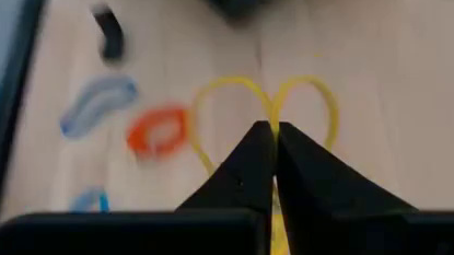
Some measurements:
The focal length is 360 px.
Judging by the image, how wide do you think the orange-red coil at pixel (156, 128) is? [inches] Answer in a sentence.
A grasp on the orange-red coil at pixel (156, 128) requires a jaw opening of about 2.0 in.
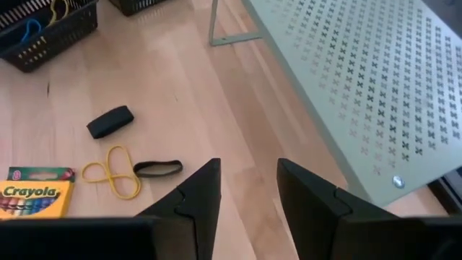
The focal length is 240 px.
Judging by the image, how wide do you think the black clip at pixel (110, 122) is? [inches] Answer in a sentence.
A grasp on the black clip at pixel (110, 122) requires a jaw opening of about 1.0 in.
